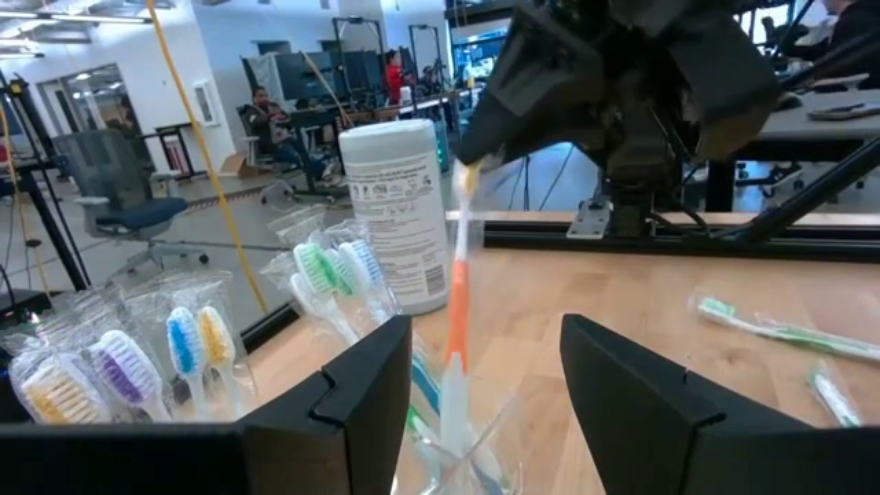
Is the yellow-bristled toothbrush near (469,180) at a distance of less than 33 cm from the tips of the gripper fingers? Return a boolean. True
